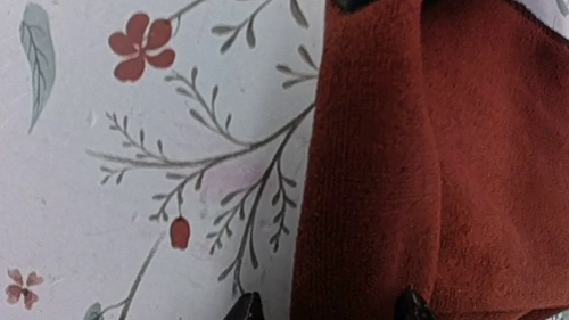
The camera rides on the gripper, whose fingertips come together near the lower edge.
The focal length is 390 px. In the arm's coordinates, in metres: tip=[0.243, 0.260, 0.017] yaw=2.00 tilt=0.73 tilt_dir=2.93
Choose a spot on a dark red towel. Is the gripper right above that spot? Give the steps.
Dark red towel: at (483, 174)
Spot straight below the gripper: (329, 308)
Gap right in the picture ≈ 0.061 m
Gap up in the picture ≈ 0.033 m
Picture right, in the arm's axes = (cos(yaw), sin(yaw)) = (cos(2.00), sin(2.00)) = (-0.416, 0.909)
Picture up, in the arm's axes = (-sin(yaw), cos(yaw)) = (-0.909, -0.416)
Move = gap right × picture right + gap up × picture up = 0.061 × (-0.416, 0.909) + 0.033 × (-0.909, -0.416) = (-0.055, 0.042) m
New position = tip + move = (0.243, 0.260) + (-0.055, 0.042) = (0.188, 0.302) m
Length of the move = √((-0.055)² + 0.042²) = 0.069 m
Lined up (within 0.02 m)? 0.069 ≥ 0.02, so no
